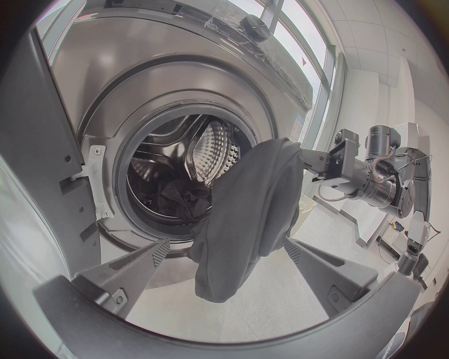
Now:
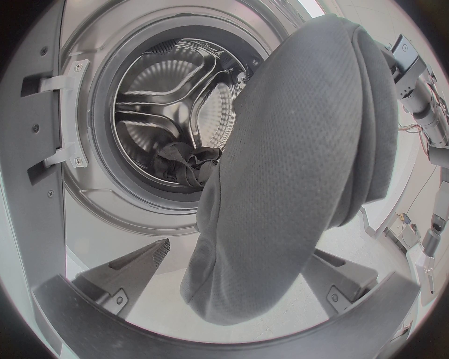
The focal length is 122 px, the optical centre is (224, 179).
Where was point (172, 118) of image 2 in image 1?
[171, 155]
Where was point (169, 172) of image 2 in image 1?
[170, 207]
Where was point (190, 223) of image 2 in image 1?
[186, 247]
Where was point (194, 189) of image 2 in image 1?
[189, 222]
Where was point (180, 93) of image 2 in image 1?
[178, 134]
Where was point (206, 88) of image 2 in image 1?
[200, 128]
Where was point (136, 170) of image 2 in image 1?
[146, 211]
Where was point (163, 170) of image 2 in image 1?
[165, 206]
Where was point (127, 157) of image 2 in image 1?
[138, 202]
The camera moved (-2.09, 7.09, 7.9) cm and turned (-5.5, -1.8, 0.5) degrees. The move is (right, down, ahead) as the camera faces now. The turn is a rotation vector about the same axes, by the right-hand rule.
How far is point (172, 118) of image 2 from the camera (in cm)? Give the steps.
Same point in image 1: (171, 155)
Lens distortion: too large to triangulate
Depth ≈ 35.9 cm
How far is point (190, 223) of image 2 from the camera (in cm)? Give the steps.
Same point in image 1: (186, 247)
Lens distortion: too large to triangulate
Depth ≈ 26.0 cm
